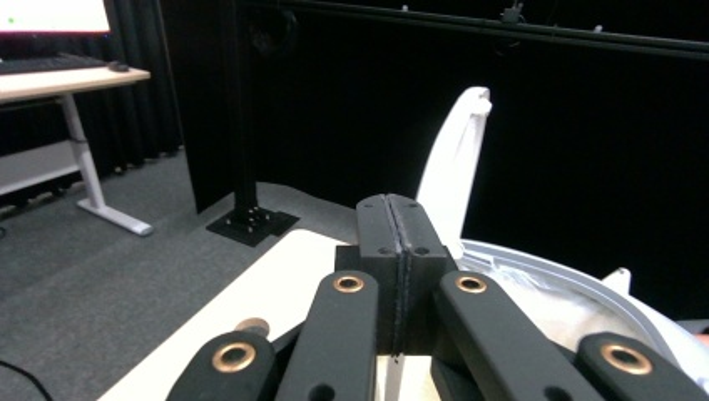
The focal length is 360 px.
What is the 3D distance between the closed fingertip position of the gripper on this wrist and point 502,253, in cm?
19.1

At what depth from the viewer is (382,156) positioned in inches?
60.01

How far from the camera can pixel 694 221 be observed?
1113mm

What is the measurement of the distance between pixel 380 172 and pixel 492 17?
70.3cm

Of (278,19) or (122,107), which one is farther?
(122,107)

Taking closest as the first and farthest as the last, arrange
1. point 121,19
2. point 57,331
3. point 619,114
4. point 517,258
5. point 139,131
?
1. point 517,258
2. point 619,114
3. point 57,331
4. point 121,19
5. point 139,131

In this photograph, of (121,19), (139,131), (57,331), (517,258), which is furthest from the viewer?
(139,131)

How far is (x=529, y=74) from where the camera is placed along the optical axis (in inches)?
45.07

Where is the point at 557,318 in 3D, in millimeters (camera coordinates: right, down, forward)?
(144, 84, 257)

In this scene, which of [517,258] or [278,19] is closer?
[517,258]

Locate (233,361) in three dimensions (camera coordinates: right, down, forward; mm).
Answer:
(-19, 25, 56)

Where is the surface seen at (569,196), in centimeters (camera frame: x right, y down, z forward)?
(73.9, -1.6, 124.3)

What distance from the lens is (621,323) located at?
0.781 ft

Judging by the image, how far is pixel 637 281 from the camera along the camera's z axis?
1.265 m

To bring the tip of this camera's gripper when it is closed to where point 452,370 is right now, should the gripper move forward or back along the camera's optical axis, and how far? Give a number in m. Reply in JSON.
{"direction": "back", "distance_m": 0.042}

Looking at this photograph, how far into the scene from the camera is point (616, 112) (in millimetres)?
1084

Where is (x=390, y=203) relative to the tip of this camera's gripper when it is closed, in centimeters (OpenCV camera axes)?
(0.2, -0.7, 0.4)

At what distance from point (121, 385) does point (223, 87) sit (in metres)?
1.279

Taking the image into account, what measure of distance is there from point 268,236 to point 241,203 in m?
0.207

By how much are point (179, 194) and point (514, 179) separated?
1750 millimetres

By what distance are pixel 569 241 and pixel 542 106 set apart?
1.662 ft

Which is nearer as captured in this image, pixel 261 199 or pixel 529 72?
pixel 529 72

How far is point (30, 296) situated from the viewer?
1343mm

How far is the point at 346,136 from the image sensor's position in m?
1.564

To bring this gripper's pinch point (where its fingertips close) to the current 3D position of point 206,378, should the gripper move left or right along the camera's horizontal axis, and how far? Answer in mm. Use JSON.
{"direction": "left", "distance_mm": 31}

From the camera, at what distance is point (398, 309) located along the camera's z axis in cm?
8.3

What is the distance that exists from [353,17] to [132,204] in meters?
1.531
